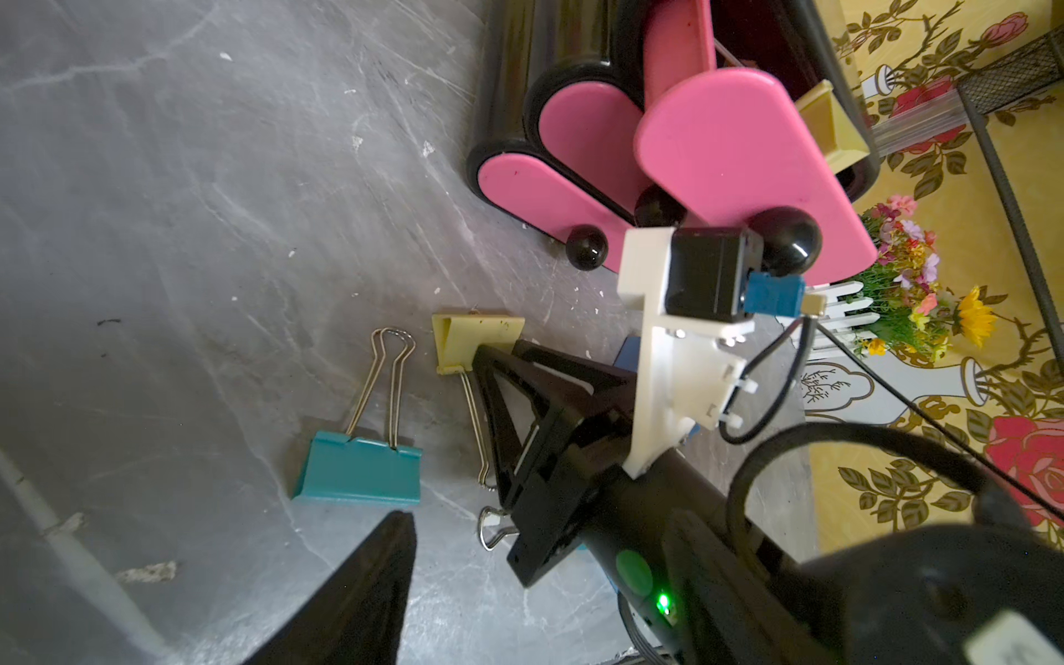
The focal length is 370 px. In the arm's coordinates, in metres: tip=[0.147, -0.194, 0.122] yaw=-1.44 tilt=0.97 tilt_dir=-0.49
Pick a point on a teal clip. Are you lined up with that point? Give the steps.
Teal clip: at (359, 469)
Spot straight below the gripper: (389, 488)
Gap right in the image ≈ -0.013 m
Gap up in the image ≈ 0.009 m
Image right, in the arm's axes = (cos(yaw), sin(yaw)) = (cos(-1.44), sin(-1.44)) = (0.130, -0.991)
Image up, in the arm's axes = (-sin(yaw), cos(yaw)) = (0.991, 0.130)
Move = gap right × image right + gap up × image up = -0.013 × (0.130, -0.991) + 0.009 × (0.991, 0.130) = (0.007, 0.014) m
Target = tip + move = (0.147, -0.194) + (0.007, 0.014) = (0.154, -0.180) m
Length of the move = √(0.007² + 0.014²) = 0.016 m
Lined up (within 0.02 m)? 0.016 < 0.02, so yes
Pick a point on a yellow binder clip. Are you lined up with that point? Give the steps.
Yellow binder clip: at (829, 126)
Spot straight below the gripper: (389, 488)
Gap right in the image ≈ 0.097 m
Gap up in the image ≈ 0.129 m
Image right, in the arm's axes = (cos(yaw), sin(yaw)) = (cos(-1.44), sin(-1.44)) = (0.130, -0.991)
Image up, in the arm's axes = (-sin(yaw), cos(yaw)) = (0.991, 0.130)
Move = gap right × image right + gap up × image up = 0.097 × (0.130, -0.991) + 0.129 × (0.991, 0.130) = (0.140, -0.079) m
Target = tip + move = (0.147, -0.194) + (0.140, -0.079) = (0.287, -0.273) m
Length of the move = √(0.140² + (-0.079)²) = 0.161 m
Lined up (within 0.02 m)? 0.161 ≥ 0.02, so no
